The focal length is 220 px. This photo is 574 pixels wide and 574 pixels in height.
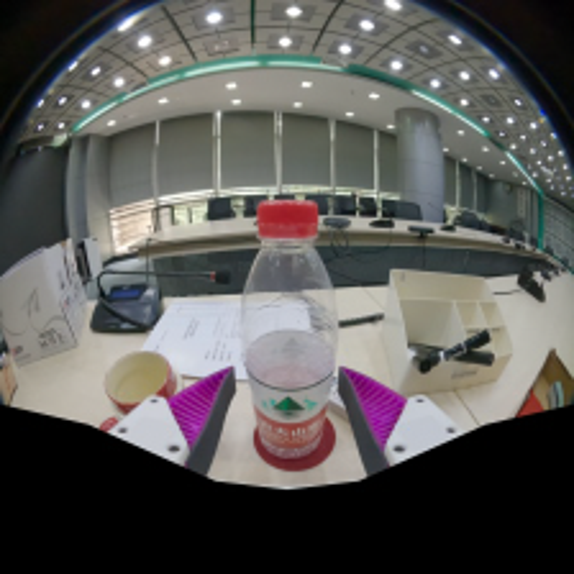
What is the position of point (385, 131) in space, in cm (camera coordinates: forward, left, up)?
(467.3, -271.5, 429.6)

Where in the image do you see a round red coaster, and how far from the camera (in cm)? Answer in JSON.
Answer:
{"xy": [295, 465], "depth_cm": 16.9}

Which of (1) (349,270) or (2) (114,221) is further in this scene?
(2) (114,221)

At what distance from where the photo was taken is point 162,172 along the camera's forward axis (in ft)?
12.508

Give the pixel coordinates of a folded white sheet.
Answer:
(44, 303)

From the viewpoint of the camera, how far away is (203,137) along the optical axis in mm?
3772

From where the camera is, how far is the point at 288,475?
0.518 feet

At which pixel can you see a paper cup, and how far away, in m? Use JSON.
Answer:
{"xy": [137, 385], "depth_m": 0.152}

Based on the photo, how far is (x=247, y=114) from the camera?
380.5 centimetres

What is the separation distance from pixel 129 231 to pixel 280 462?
17.829 feet

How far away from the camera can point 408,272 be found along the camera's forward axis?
1.108ft

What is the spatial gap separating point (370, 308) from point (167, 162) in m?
5.087

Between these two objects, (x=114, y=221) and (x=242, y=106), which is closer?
(x=242, y=106)

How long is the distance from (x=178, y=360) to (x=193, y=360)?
26mm

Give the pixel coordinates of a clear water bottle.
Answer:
[290, 334]

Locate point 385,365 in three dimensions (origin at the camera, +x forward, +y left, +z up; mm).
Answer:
(305, -149, -121)

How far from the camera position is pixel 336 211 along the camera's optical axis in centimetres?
476.7

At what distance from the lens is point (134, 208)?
3.861 meters

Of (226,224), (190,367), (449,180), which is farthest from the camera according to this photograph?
(449,180)

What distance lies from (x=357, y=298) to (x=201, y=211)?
465.4cm

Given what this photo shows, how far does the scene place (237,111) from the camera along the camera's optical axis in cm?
368.7

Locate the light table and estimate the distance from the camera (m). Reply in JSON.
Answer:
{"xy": [362, 339], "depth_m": 0.369}
